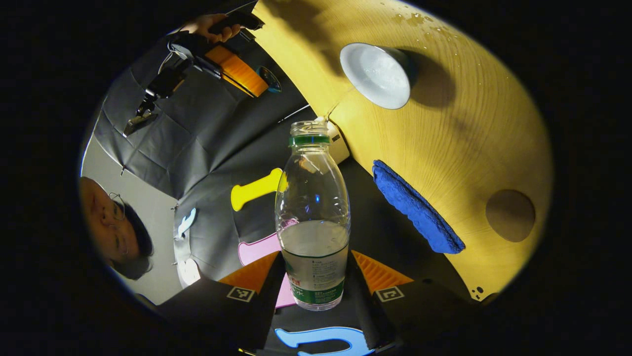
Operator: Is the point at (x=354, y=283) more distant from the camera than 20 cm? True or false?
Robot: false
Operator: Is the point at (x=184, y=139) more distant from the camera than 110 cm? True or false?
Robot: false
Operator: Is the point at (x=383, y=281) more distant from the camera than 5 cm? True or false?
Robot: true
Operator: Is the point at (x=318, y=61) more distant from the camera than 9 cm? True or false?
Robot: true
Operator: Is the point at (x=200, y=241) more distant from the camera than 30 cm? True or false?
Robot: true
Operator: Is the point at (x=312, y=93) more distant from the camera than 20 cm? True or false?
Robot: true
